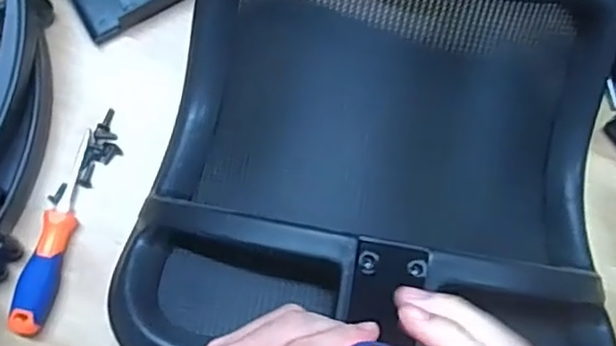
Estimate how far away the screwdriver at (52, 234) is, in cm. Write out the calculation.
Opposite edges: (89, 131), (20, 337)
True size across the line of sight ≈ 19.3 cm
Apparent size = √((89 − 20)² + (337 − 131)²) = 217 px
Focal length ≈ 640 px
Distance from the camera = focal length × true size ÷ apparent size = 640 × 19.3 ÷ 217 = 56.9 cm
